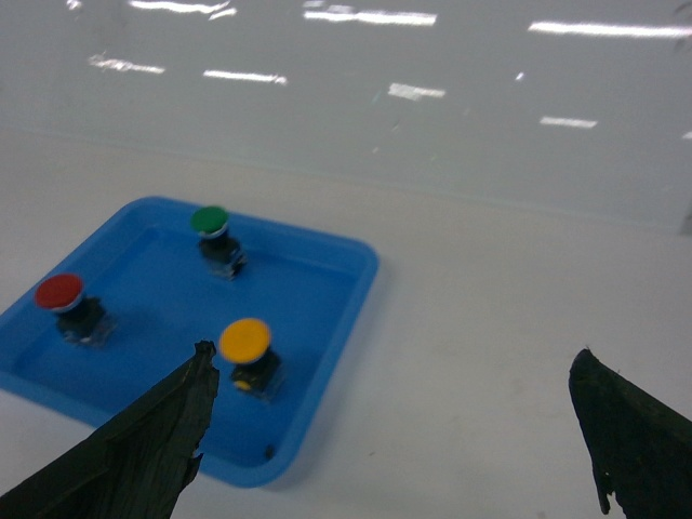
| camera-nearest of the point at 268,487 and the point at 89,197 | The point at 268,487 |
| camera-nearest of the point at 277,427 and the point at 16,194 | The point at 277,427 |
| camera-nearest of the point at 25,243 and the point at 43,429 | The point at 43,429 |
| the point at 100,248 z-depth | 487 mm |
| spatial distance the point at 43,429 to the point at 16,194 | 403 mm |
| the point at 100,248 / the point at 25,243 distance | 129 mm |
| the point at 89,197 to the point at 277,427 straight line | 449 mm |
